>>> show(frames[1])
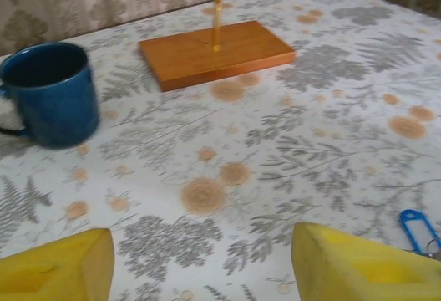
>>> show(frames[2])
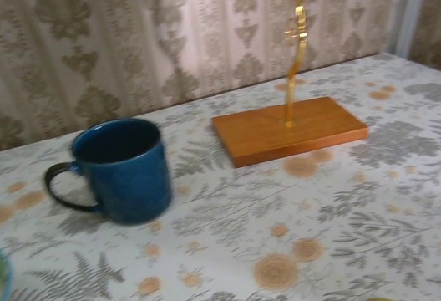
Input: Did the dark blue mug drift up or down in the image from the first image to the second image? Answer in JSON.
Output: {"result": "down"}
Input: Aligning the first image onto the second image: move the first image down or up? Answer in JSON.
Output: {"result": "down"}
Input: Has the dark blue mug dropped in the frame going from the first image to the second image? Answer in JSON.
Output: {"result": "yes"}
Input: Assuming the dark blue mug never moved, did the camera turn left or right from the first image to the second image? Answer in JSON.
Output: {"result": "left"}
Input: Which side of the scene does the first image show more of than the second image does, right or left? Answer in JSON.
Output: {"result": "right"}
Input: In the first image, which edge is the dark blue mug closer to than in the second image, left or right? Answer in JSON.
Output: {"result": "left"}
